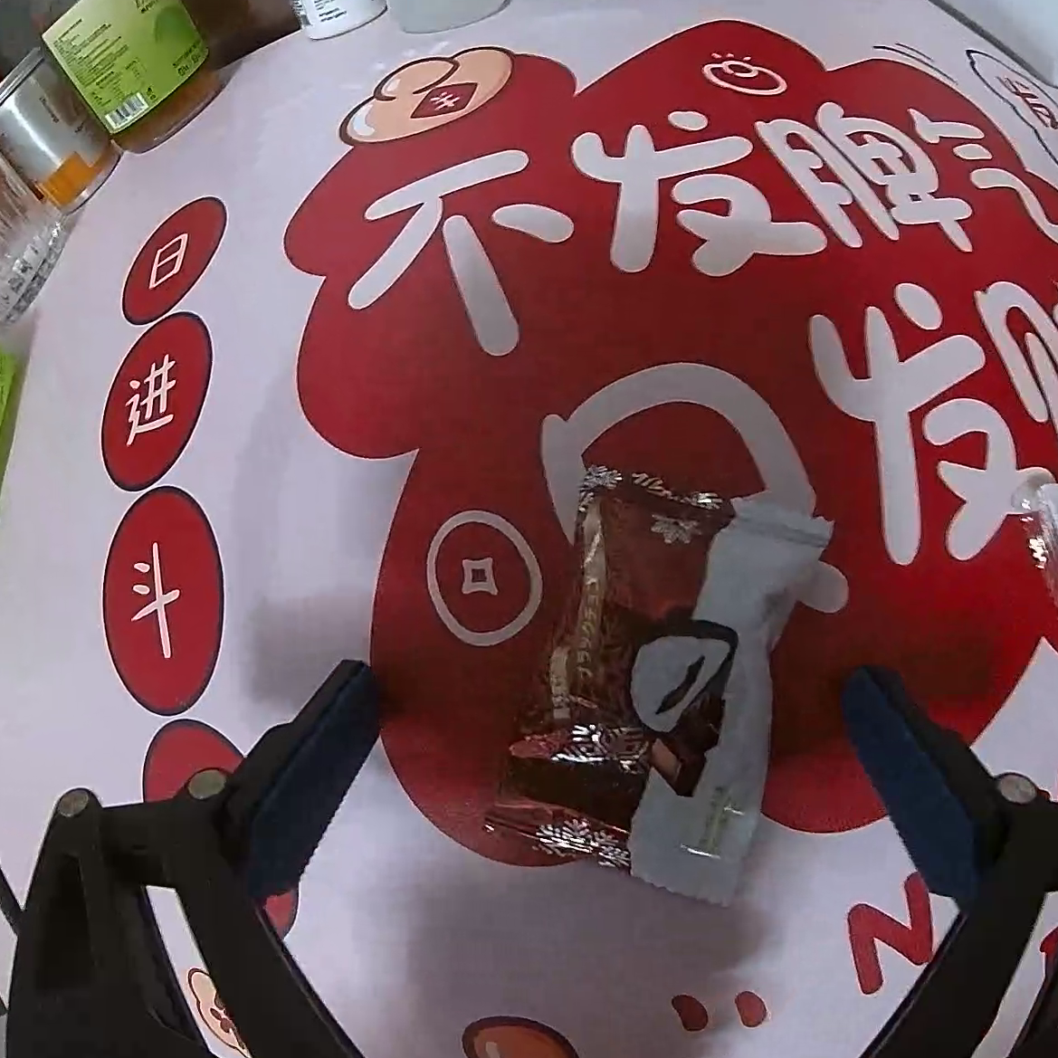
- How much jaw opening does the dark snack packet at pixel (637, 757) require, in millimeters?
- 44 mm
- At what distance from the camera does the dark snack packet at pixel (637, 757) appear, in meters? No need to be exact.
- 0.10 m
